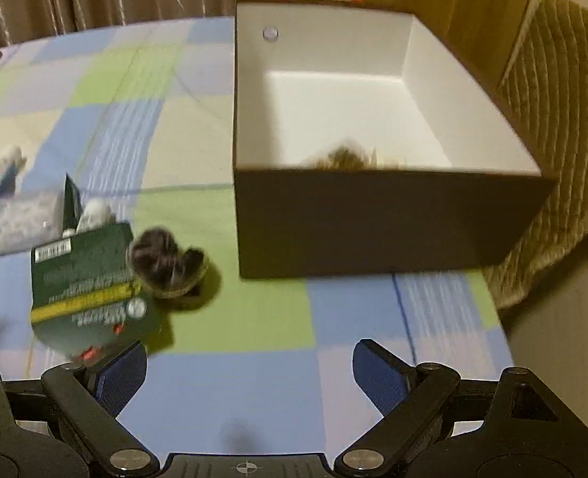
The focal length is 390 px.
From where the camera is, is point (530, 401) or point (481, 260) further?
point (481, 260)

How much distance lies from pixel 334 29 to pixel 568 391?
2.763 feet

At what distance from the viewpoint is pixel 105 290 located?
260 millimetres

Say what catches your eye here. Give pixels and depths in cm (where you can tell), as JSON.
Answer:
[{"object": "padded chair", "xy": [582, 105]}, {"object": "silvery packet", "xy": [27, 222], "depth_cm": 30.9}, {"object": "open brown box", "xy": [380, 222], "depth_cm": 27.3}, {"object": "green card pack", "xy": [88, 286], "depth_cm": 25.8}, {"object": "dark furry ball", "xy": [168, 268], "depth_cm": 27.2}]

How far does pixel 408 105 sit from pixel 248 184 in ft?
1.177

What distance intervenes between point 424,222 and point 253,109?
0.901 feet

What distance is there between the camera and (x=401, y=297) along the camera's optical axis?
1.045 feet

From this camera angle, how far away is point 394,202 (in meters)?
0.258

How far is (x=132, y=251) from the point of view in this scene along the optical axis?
0.274 metres

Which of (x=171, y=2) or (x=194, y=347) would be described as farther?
(x=171, y=2)

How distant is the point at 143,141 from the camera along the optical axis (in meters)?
0.419

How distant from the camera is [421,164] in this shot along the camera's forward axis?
1.409ft

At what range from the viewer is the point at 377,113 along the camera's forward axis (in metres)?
0.483

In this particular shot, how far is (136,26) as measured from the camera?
2.062ft

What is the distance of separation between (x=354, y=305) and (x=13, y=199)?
339mm

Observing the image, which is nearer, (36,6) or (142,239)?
(142,239)

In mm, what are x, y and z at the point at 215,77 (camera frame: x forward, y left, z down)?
(514, 104, -225)

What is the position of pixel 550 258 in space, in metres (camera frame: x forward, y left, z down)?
(0.640, -0.489, 0.032)
